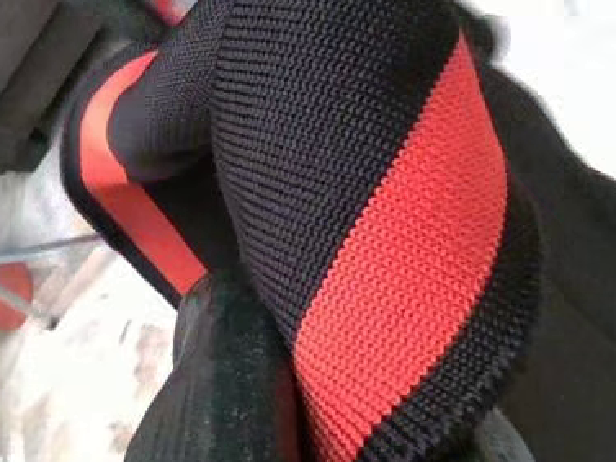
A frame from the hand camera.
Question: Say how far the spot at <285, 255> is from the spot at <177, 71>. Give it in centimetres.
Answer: 3.3 centimetres.

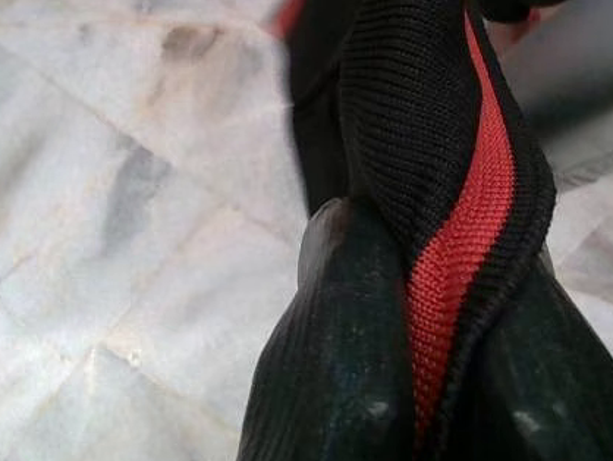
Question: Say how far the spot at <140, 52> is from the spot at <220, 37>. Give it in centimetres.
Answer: 15.3 centimetres.

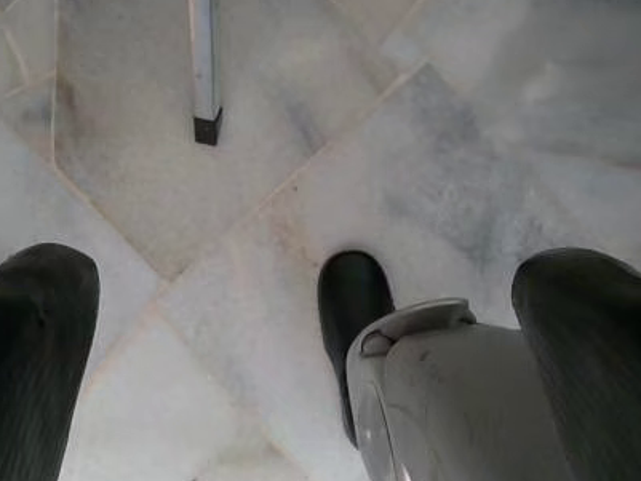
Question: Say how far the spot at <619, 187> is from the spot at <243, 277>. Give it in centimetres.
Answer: 36.7 centimetres.

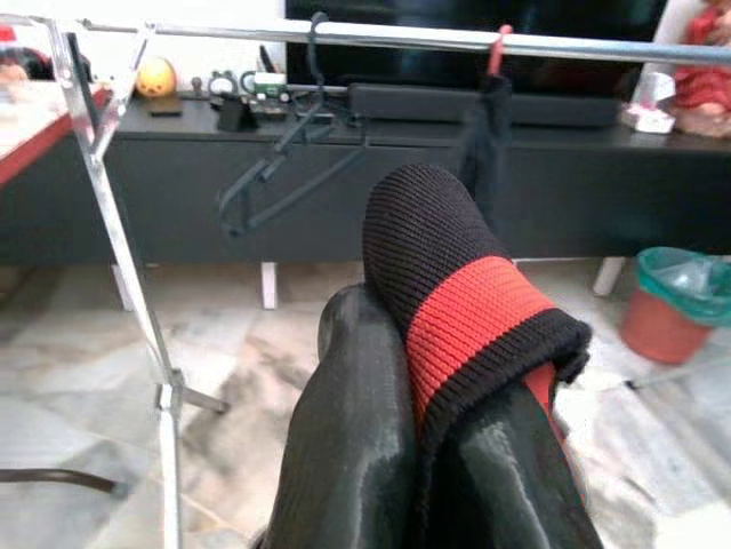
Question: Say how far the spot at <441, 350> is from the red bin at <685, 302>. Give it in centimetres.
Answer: 135.4 centimetres.

